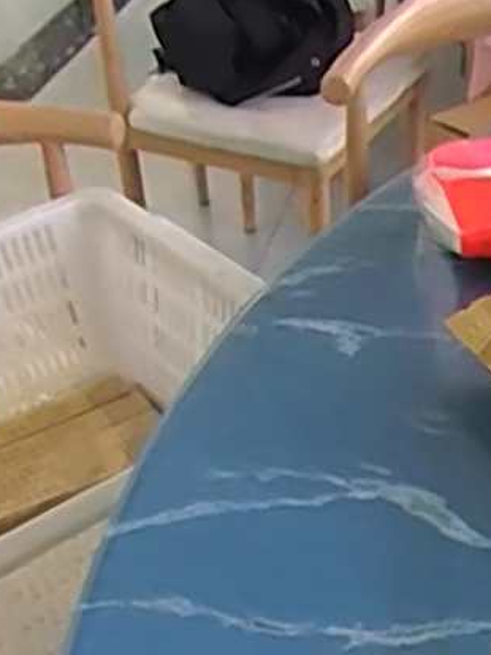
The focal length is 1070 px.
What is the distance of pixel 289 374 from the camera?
1.975 feet

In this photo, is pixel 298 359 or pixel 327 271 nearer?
pixel 298 359

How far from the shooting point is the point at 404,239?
0.740 m

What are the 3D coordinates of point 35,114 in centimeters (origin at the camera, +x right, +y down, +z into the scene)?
(-19.6, -20.0, 105.0)

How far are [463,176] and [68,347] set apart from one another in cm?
59.5

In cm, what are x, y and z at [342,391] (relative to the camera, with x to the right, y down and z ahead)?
(5.4, 3.5, 58.5)

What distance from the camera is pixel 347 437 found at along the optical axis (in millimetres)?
550

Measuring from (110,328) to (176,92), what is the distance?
72.0 cm

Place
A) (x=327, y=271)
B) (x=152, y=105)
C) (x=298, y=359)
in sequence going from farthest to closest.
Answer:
(x=152, y=105)
(x=327, y=271)
(x=298, y=359)

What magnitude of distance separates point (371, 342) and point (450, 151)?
146mm

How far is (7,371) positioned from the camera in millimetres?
1128

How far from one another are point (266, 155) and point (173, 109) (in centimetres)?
16.0

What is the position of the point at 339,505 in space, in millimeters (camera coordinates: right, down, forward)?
(45, 86, 511)

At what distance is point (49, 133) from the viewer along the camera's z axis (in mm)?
1063

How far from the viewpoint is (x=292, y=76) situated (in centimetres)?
167.8

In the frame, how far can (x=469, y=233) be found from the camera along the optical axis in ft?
2.142

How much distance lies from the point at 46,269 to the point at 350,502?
63.9 cm

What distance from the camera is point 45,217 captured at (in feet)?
3.489

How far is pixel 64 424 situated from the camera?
105.5 cm

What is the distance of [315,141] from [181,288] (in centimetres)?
52.1

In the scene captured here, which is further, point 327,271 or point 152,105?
point 152,105

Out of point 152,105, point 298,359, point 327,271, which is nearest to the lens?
point 298,359
